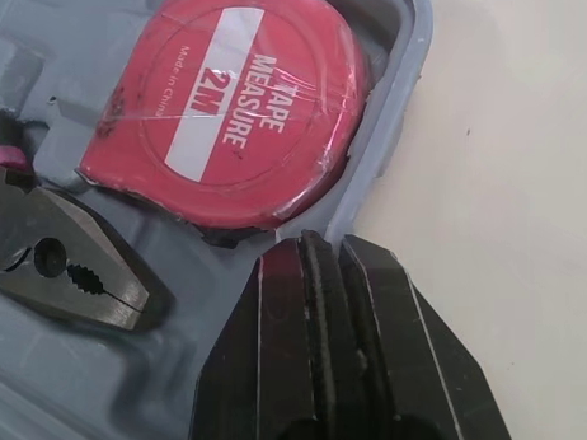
Input: how far away is the surface at (192, 74) from the camera in this shot
Output: 4.1 in.
Input: Which one is deeper in the image, the surface at (427, 201) or the surface at (81, 384)?
Output: The surface at (427, 201).
Input: What distance separates the red tape measure at (226, 102) from the surface at (192, 74)?
Output: 0.4 in.
Input: Please tell me the depth of the surface at (397, 96) as seen from the camera.
Output: 3.8 in.
Input: Estimate the distance from the camera to the red tape measure at (226, 102).
Output: 4.0 in.
Input: depth of the surface at (17, 316)
Output: 4.1 in.
